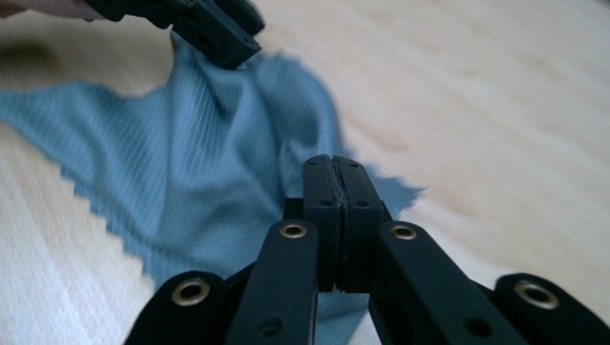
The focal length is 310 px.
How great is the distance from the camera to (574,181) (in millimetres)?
186

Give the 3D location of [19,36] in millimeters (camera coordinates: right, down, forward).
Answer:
(-179, -85, 196)

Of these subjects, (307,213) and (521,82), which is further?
(521,82)

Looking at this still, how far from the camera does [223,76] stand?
169 mm

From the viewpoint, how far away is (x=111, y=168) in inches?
5.71

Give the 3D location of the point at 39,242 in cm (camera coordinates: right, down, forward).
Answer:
(-11.4, 3.0, 13.3)

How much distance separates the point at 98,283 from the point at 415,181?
0.516 ft

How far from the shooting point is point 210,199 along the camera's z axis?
0.135 m

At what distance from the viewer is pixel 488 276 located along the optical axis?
5.82 inches

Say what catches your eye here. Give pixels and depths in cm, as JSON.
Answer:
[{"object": "cloth", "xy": [202, 157], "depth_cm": 14.6}]

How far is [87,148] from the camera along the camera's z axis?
15.3 cm

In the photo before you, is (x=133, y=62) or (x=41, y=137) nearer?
(x=41, y=137)

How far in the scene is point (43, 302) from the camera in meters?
0.121

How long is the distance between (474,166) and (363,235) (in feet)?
0.443

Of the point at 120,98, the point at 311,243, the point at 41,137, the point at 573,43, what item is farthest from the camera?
the point at 573,43

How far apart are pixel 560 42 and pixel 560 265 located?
8.46 inches

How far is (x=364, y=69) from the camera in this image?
217 millimetres

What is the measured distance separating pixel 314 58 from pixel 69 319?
0.637 feet
